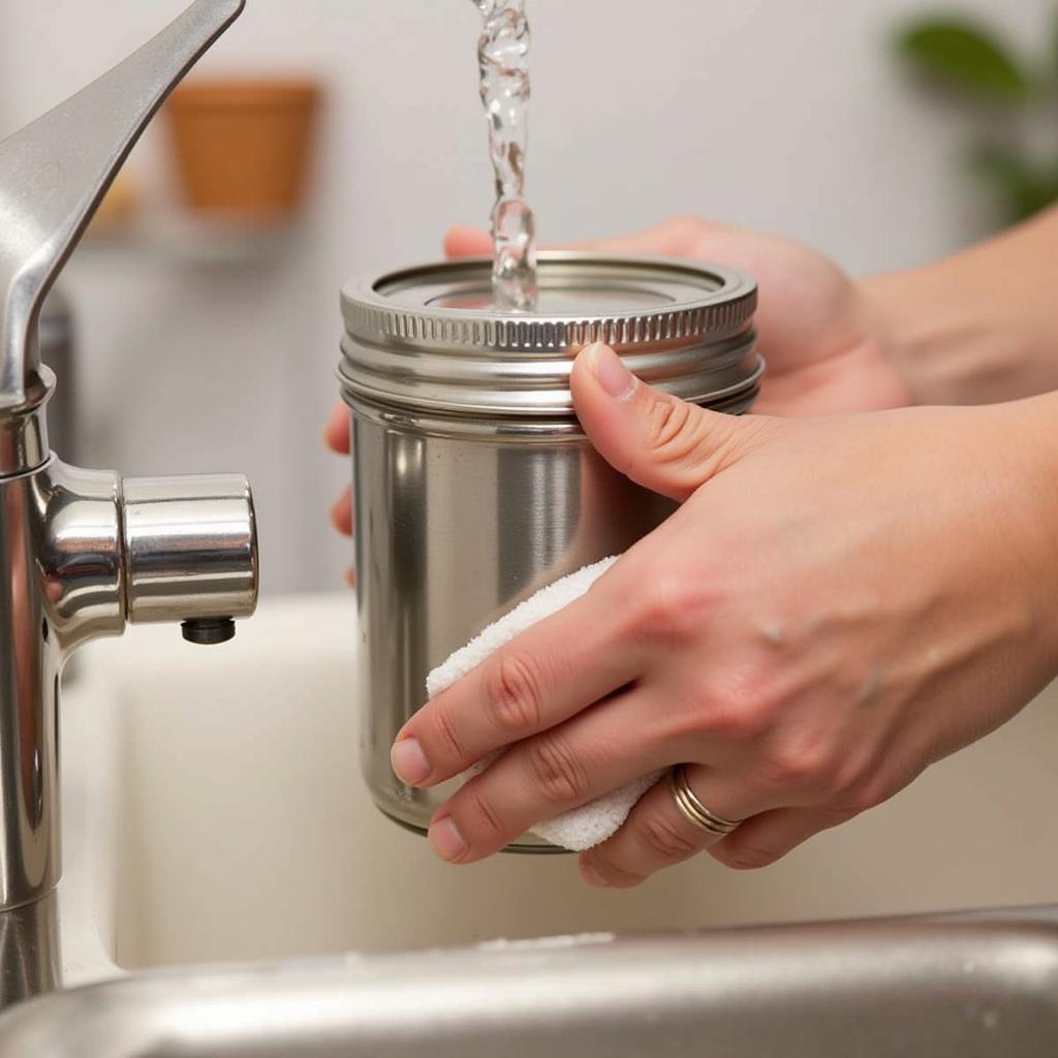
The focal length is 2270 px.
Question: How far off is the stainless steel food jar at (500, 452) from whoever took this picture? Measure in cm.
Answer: 49.1 centimetres

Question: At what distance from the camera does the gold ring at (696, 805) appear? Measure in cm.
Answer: 50.9 centimetres

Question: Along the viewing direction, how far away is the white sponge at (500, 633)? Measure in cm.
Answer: 50.1 centimetres

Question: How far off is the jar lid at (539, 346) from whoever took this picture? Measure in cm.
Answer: 48.9 centimetres

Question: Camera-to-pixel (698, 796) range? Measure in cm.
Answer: 50.8 centimetres

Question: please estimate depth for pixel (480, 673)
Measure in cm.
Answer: 49.8 centimetres

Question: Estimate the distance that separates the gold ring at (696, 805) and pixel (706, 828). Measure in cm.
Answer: 0.7 centimetres

